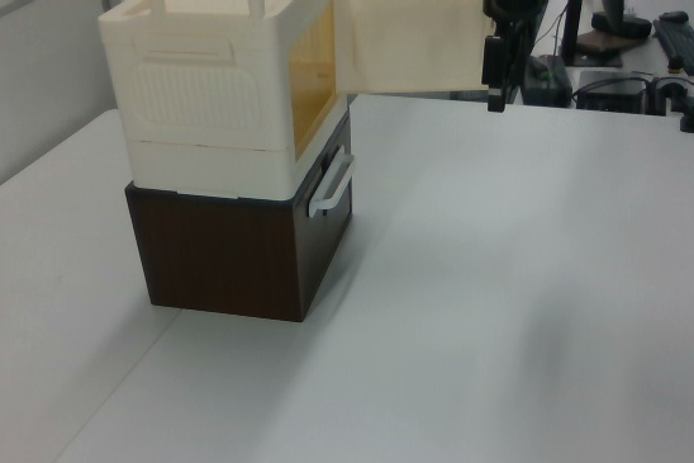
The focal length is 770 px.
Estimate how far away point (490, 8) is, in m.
0.970
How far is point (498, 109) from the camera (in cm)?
101.8
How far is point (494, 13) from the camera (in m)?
0.968
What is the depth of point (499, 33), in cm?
97.7
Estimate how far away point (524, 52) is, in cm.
105.0
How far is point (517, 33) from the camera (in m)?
0.989
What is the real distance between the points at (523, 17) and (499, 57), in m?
0.057
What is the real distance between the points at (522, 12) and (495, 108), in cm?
12.2
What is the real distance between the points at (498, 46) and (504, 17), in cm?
4.0
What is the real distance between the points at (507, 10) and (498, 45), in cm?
4.4
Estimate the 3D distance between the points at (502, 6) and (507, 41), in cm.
4.5
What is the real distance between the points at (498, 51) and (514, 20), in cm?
4.4
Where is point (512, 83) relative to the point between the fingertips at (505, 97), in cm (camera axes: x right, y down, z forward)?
1.6, -2.8, 3.0
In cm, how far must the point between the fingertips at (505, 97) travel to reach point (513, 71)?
4.7
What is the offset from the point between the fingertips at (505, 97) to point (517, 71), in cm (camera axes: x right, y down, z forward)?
2.0, -4.0, 1.7
